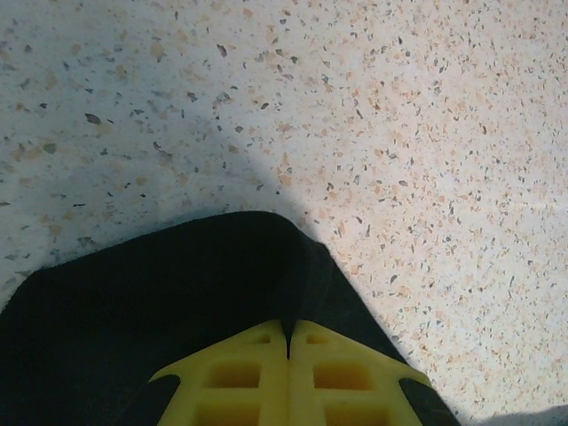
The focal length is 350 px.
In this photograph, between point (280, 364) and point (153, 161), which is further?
point (153, 161)

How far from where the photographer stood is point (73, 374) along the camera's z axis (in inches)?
3.57

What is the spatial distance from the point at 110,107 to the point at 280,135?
53 mm

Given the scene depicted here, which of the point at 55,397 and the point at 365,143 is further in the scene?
the point at 365,143

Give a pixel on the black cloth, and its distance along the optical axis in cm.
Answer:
(178, 293), 10.1 cm

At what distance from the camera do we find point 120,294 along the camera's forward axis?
0.09 meters

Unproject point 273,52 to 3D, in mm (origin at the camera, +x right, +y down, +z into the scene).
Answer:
(-3, -54, 117)

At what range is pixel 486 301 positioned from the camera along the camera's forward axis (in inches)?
6.81

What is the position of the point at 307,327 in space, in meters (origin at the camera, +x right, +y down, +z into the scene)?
(0.006, 0.028, 0.085)

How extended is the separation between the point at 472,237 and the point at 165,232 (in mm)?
143

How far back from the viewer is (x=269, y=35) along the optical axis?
0.12 meters

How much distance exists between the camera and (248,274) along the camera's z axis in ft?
0.36

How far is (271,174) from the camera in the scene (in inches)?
4.63

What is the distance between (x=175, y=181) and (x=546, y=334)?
22.3 cm

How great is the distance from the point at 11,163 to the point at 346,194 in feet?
0.34

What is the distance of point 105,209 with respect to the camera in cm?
9.5

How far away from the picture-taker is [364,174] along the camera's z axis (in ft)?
0.45

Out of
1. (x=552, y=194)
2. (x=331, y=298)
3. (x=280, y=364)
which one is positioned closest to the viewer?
(x=280, y=364)
